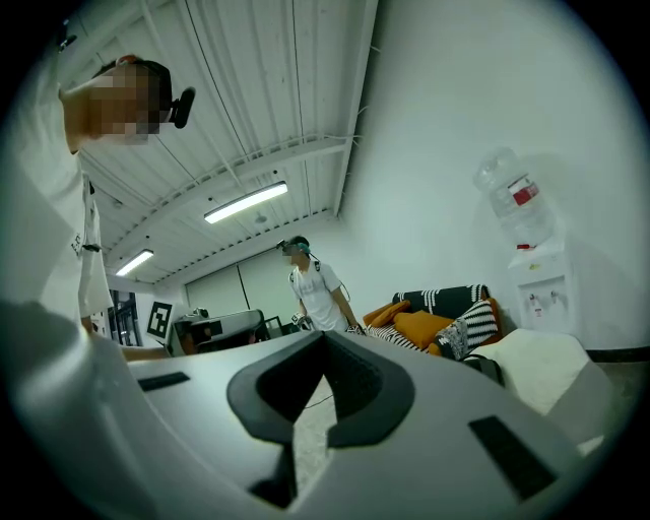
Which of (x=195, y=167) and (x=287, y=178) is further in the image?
(x=287, y=178)

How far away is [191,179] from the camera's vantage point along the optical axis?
1.439 m

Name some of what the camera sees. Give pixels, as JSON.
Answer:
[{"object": "backpack", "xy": [483, 366]}]

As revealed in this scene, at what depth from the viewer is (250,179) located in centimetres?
193.8

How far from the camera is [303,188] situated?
2.625 meters

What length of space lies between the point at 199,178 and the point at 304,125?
4.810 ft

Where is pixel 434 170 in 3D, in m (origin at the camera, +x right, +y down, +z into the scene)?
(0.887, -0.704, 0.994)

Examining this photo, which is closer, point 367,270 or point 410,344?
point 410,344

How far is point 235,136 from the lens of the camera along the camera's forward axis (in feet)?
4.181

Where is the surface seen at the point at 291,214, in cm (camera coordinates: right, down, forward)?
(-75.2, -93.4, 332.7)

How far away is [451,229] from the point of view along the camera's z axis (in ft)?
3.469

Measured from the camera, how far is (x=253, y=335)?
0.184 metres

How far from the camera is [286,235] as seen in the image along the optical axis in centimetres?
354.0

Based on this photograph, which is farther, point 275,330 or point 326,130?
point 275,330

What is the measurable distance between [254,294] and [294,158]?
2973 mm

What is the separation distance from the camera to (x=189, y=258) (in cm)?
295.2

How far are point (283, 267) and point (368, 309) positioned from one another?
7.007 feet

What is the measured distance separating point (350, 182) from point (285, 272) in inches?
94.42
